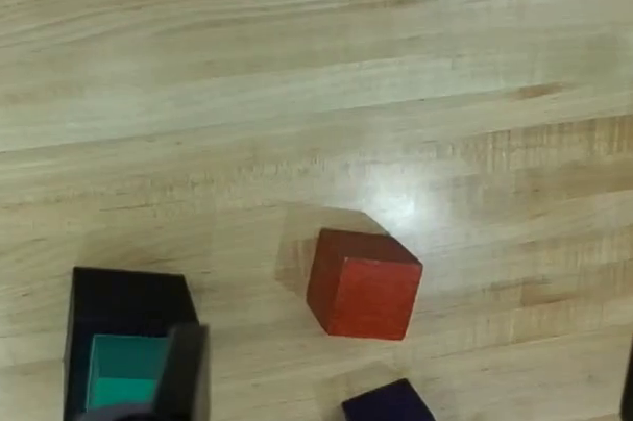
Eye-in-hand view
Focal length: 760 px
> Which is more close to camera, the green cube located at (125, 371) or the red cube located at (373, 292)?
The green cube, by the look of it.
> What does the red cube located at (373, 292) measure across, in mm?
Around 70 millimetres across.
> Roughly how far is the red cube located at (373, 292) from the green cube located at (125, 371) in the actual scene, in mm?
It's about 151 millimetres.
